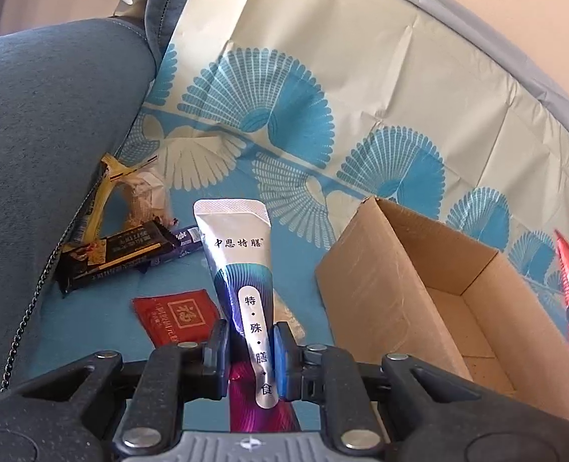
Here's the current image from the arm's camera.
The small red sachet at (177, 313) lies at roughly 314 mm from the camera.
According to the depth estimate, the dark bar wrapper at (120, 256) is 309 mm from the camera.
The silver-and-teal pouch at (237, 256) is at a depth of 170 mm.
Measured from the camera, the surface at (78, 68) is 290 mm away.
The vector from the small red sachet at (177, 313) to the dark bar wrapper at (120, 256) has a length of 73 mm.
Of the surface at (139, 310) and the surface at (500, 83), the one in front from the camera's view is the surface at (139, 310).
